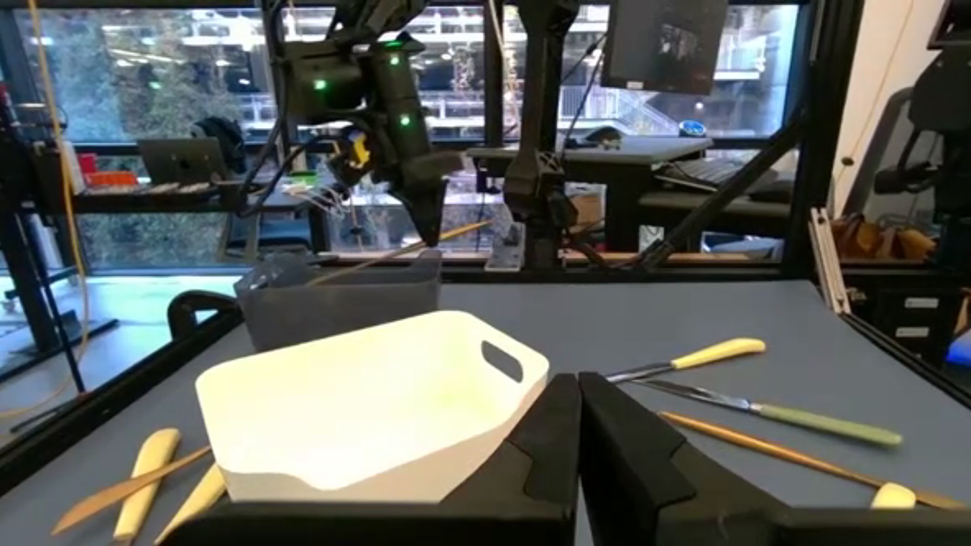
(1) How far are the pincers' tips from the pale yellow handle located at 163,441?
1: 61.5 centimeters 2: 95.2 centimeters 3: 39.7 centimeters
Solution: 3: 39.7 centimeters
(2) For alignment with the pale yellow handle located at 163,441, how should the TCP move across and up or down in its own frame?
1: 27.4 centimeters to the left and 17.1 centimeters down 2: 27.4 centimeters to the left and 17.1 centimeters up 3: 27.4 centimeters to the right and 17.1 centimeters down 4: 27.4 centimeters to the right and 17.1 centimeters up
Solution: 1: 27.4 centimeters to the left and 17.1 centimeters down
